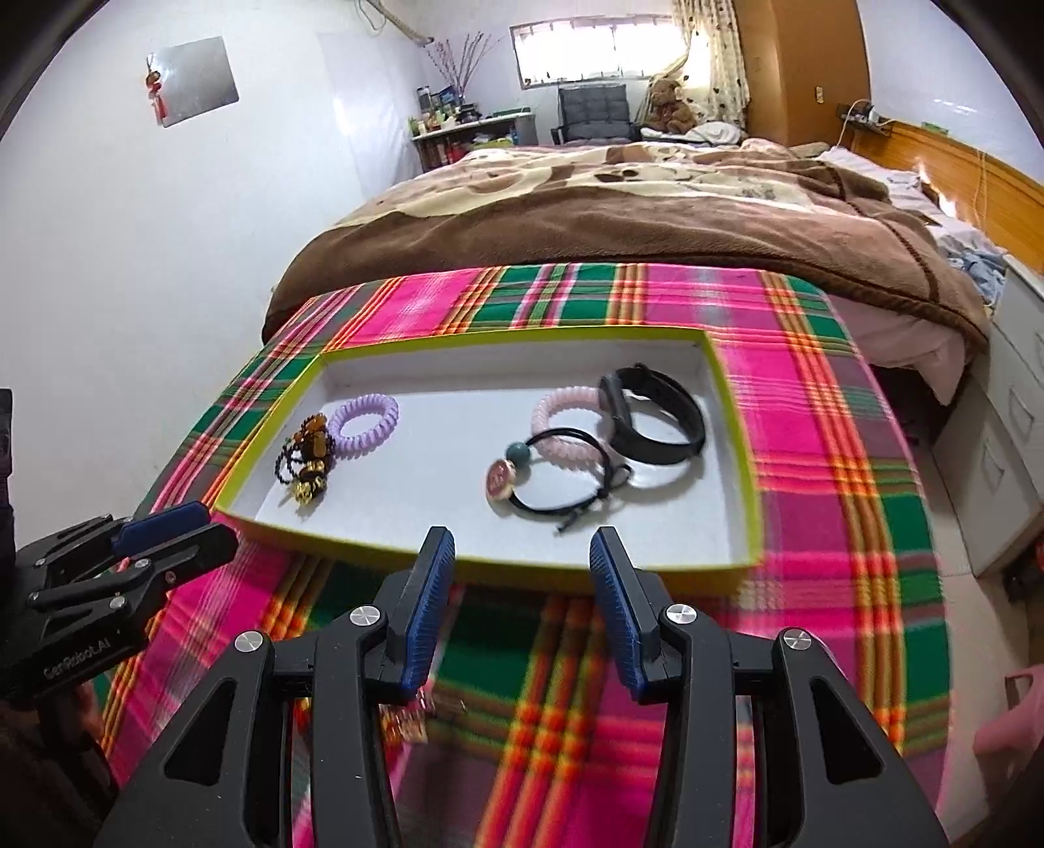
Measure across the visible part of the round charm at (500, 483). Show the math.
Physical size ≈ 2.0 cm
Edge pixels: (500, 459), (500, 499)
Size in pixels = 499 - 459 = 40 px
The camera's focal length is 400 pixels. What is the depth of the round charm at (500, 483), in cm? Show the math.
Depth = focal length × physical size / size in pixels = 400 × 2.0 / 40 = 20.0 cm
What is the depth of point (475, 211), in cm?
72.3
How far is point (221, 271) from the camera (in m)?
1.119
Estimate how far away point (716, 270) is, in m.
0.331
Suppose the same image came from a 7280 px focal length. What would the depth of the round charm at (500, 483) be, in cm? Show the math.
Depth = focal length × physical size / size in pixels = 7280 × 2.0 / 40 = 364.0 cm
